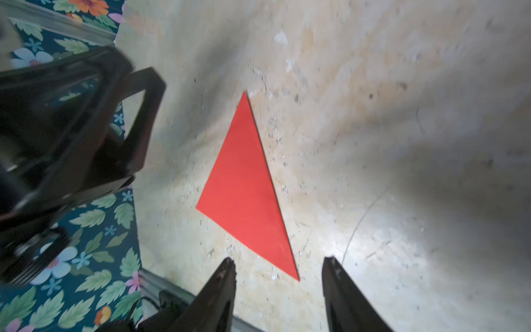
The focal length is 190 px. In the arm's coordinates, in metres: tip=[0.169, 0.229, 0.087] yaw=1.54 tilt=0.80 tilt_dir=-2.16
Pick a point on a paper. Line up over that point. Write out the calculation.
Paper: at (246, 190)
Going straight down, the gripper lands at: (339, 221)
Error right in the image ~ -0.115 m
Error up in the image ~ 0.008 m
Image right, in the arm's axes = (cos(yaw), sin(yaw)) = (cos(1.54), sin(1.54)) = (0.031, 1.000)
Image up, in the arm's axes = (-sin(yaw), cos(yaw)) = (-1.000, 0.031)
Move = error right * image right + error up * image up = -0.115 * (0.031, 1.000) + 0.008 * (-1.000, 0.031) = (-0.012, -0.115) m
Goal = tip + move = (0.169, 0.229) + (-0.012, -0.115) = (0.157, 0.114) m
Distance to move = sqrt((-0.012)**2 + (-0.115)**2) = 0.116 m
Already lined up (within 0.02 m)? 0.116 >= 0.02, so no
